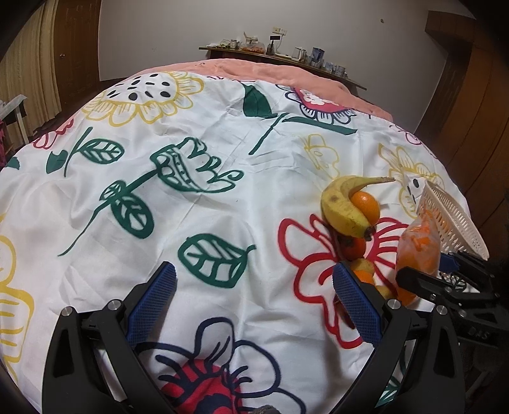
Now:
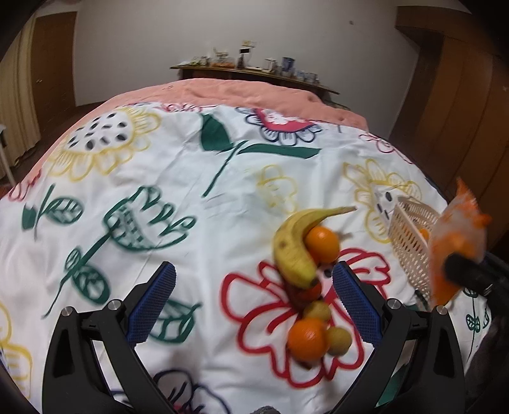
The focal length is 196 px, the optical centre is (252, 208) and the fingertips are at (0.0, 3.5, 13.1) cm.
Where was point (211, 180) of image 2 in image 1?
[257, 141]
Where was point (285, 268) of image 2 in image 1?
[337, 219]
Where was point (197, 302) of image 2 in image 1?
[252, 244]
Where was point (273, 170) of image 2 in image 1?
[318, 138]
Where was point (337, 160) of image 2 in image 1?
[373, 140]
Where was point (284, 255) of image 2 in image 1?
[337, 206]
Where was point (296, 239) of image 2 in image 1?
[345, 195]
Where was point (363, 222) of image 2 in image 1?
[397, 196]
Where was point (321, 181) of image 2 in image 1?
[360, 155]
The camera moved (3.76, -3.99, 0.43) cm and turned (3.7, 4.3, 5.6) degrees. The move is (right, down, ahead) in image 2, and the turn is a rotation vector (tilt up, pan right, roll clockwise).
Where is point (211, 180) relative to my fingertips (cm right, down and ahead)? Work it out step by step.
In image 1: (257, 141)
Lens distortion: small
With the camera's turn undone = (257, 141) rotated by (-3.7, -4.3, -5.6) degrees = (237, 155)
Shift in x = 237 - 211 = 26 px
Pixels from centre = 237 - 252 = -15 px
Depth = (focal length × move right - pixels from centre × move ahead) / shift = (196 × 3.76 - (-15) × 0.43) / 26 = (736.96 - (-6.45)) / 26 = 743.41 / 26 = 28.6 cm
Right of the camera ≈ -6.2 cm
Down from the camera ≈ -4.2 cm
Offset = (right, down, depth) - fingertips = (-6.2, -4.2, 28.6) - (0.0, 3.5, 13.1) = (-6.2, -7.7, 15.5) cm
If I closed now, would that point be between the fingertips? no
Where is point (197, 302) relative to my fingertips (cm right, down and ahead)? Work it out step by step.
In image 1: (252, 244)
Lens distortion: too large to triangulate
Depth ≈ 14.8 cm
Right of the camera ≈ -4.7 cm
Down from the camera ≈ 8.0 cm
Offset = (right, down, depth) - fingertips = (-4.7, 8.0, 14.8) - (0.0, 3.5, 13.1) = (-4.7, 4.5, 1.7) cm
If I closed now, would that point be between the fingertips? no
